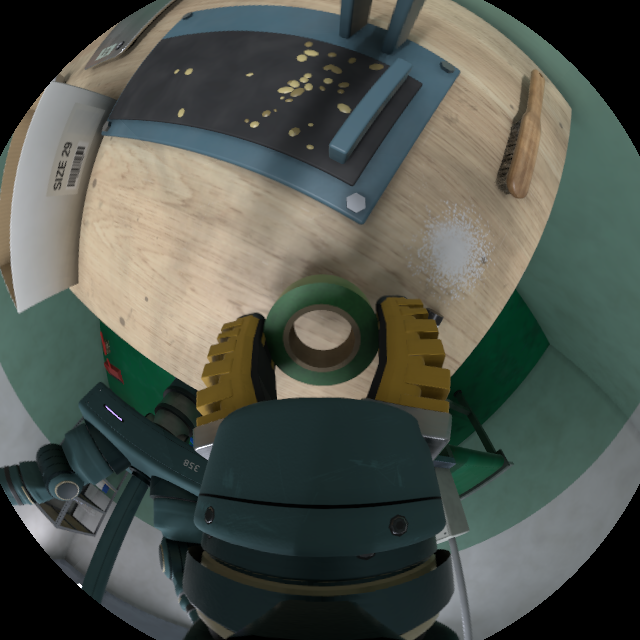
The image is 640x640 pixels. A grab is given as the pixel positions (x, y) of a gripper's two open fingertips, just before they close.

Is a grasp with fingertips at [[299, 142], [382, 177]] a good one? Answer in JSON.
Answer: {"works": false, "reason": "off_balance"}

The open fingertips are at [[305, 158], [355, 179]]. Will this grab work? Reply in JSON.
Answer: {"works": false, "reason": "off_balance"}

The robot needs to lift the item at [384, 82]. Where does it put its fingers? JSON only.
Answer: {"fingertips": [[347, 98], [393, 122]]}

